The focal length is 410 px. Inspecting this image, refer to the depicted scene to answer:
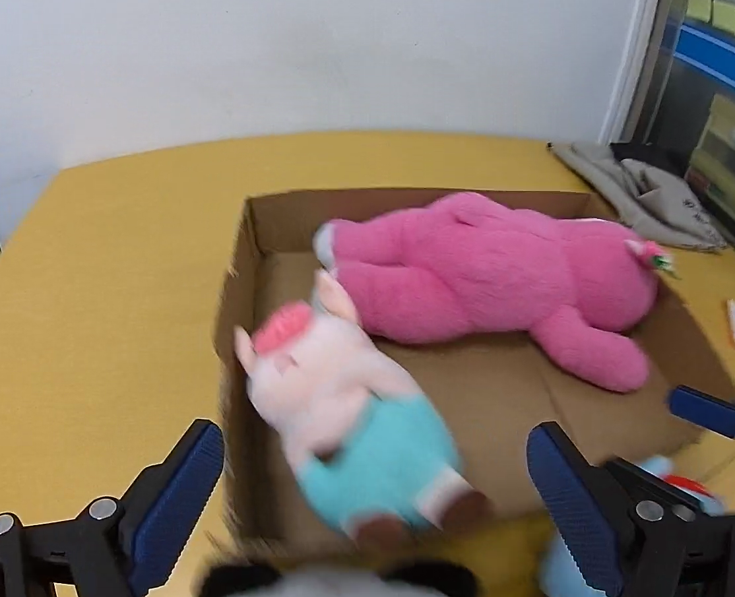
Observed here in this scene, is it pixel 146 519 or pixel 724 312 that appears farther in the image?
pixel 724 312

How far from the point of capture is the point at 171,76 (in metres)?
0.60

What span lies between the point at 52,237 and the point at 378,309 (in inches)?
20.33

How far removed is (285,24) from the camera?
1.943ft

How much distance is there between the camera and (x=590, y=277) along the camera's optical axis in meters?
0.34

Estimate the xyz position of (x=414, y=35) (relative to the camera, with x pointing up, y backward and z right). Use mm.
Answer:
(505, -655, 87)

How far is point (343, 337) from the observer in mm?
248

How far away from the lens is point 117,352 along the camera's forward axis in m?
0.35

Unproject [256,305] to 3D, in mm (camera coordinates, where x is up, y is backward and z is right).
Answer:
(-7, -398, -111)

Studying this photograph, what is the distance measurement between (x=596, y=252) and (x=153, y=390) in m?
0.43

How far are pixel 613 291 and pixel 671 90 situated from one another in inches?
34.55

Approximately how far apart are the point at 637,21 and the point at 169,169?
43.50 inches

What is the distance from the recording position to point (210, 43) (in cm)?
58.1

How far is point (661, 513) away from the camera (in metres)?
0.06

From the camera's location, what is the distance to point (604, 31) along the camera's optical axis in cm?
67.9

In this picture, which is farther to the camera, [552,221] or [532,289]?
[552,221]

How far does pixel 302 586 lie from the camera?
6.47 inches

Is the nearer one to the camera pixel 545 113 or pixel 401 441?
pixel 401 441

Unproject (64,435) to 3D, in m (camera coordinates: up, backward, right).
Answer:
(-0.121, -0.274, -0.273)

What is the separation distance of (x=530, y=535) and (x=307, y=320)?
0.23 meters

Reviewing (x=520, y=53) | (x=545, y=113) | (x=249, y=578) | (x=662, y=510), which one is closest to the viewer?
(x=662, y=510)

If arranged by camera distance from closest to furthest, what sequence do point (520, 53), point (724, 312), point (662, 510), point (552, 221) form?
point (662, 510) → point (552, 221) → point (724, 312) → point (520, 53)

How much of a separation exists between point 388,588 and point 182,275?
0.39 metres
